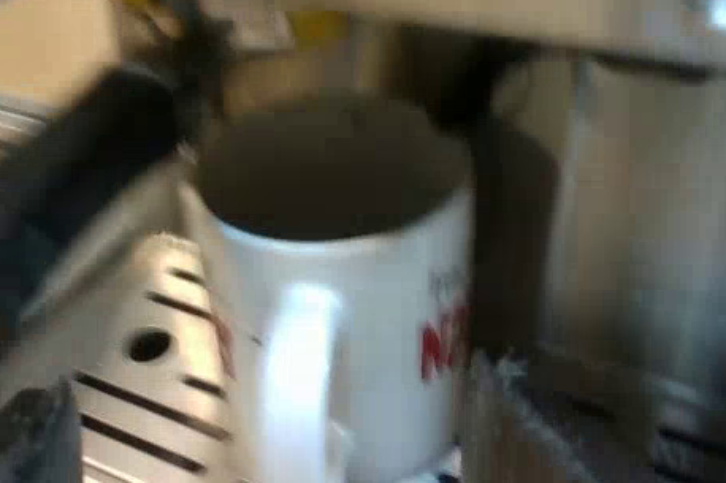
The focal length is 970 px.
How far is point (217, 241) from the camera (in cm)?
26.7
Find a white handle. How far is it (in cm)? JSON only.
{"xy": [303, 447], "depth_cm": 24.1}
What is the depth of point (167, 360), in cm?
39.3
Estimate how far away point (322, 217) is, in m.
0.31
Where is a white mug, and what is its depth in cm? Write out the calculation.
Pixel: (328, 206)
Opposite edges: (308, 104), (394, 480)
Span in pixels = √((394 − 308)² + (480 − 104)²) = 386 px
Actual span ≈ 12.8 cm
Distance = focal length × actual span ÷ span in pixels = 970 × 12.8 ÷ 386 = 32.2 cm
